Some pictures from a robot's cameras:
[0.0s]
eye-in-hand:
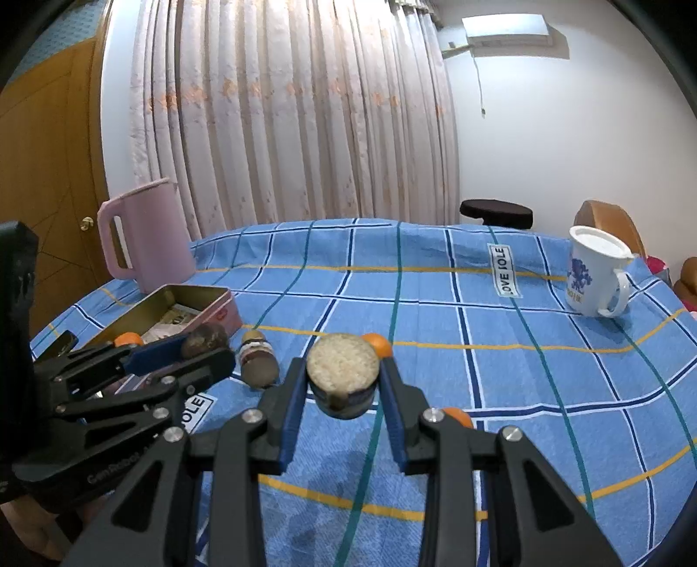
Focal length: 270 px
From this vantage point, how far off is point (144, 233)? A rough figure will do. about 0.39 m
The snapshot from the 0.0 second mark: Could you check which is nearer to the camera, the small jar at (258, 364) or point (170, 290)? the small jar at (258, 364)
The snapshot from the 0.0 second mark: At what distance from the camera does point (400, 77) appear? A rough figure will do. about 1.41 m
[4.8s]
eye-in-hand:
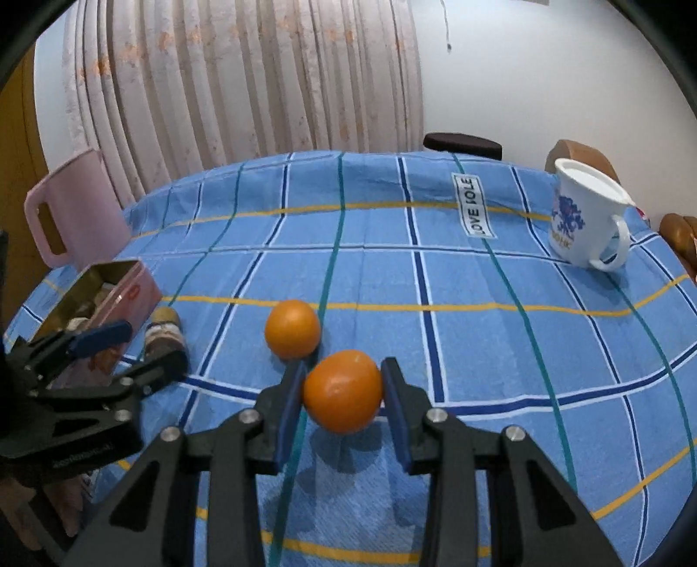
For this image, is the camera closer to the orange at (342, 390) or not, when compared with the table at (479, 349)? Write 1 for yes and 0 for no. 1
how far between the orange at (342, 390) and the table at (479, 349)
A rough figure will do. about 0.10 m
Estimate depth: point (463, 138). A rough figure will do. about 1.63 m
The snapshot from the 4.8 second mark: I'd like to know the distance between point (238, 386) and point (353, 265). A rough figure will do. about 0.14 m
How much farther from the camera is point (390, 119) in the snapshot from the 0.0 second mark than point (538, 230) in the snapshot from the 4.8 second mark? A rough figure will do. 1.23 m
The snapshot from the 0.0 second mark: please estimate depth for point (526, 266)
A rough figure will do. about 0.32 m
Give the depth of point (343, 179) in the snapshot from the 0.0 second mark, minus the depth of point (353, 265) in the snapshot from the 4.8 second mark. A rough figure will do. 1.15 m
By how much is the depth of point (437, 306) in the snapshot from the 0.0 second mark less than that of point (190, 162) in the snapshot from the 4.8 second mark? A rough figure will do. 0.57 m
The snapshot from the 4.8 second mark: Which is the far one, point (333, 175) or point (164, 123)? point (164, 123)
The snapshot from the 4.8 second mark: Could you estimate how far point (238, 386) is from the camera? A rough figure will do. about 0.15 m
